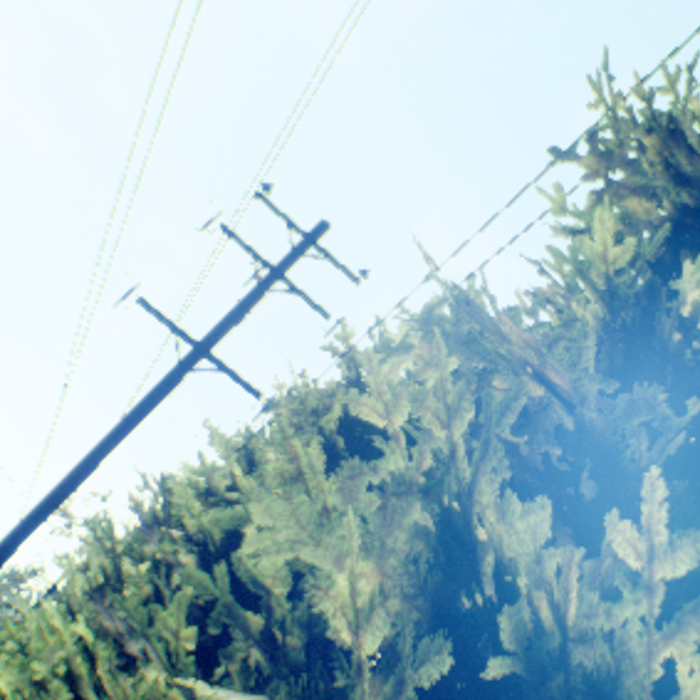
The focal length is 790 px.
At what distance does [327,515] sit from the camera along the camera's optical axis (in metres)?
2.90

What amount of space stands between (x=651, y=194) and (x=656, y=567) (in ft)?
9.60

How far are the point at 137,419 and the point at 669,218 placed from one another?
8.36m

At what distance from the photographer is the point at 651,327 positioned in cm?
299

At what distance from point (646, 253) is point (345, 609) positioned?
6.17 feet

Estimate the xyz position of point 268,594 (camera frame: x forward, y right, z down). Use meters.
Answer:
(3.05, -0.28, 0.91)

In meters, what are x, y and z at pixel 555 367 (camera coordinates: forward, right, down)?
(2.67, 0.72, 0.06)

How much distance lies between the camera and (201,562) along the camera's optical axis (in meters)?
8.06

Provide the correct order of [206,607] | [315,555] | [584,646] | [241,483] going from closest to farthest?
[584,646] < [315,555] < [206,607] < [241,483]

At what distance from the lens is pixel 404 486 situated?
2231mm

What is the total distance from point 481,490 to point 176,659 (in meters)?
1.53

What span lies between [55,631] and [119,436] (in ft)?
9.56

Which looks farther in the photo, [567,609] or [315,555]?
[315,555]

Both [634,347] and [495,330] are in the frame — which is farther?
[495,330]

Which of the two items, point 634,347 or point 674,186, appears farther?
point 674,186

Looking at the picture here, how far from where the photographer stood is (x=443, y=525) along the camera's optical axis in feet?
7.25

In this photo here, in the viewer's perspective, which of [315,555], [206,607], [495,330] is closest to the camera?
[315,555]

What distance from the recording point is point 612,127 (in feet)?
14.1

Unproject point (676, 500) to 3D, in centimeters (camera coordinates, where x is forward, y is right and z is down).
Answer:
(221, 97, 45)

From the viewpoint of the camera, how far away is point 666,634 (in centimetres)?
172

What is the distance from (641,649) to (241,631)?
61.2 inches

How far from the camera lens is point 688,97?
3.72 meters

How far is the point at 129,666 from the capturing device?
7.58m
